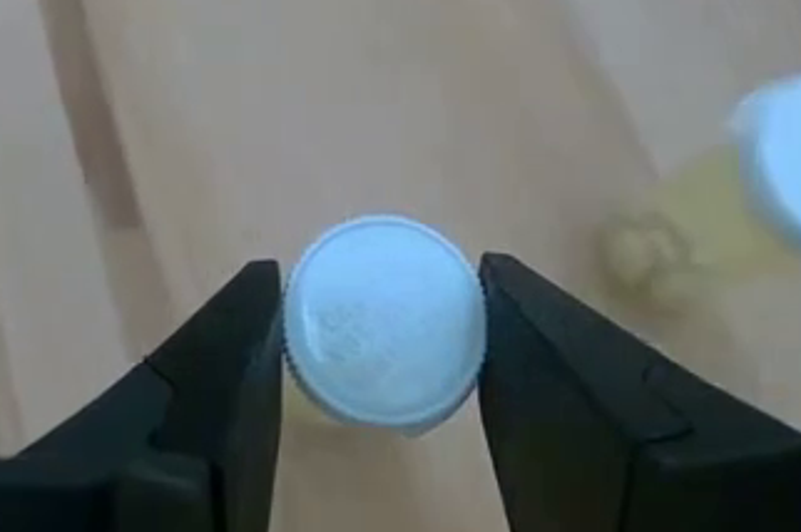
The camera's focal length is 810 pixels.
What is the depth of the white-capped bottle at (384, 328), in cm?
9.9
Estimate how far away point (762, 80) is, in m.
0.178
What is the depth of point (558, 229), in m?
0.166
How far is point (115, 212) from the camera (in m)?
0.317
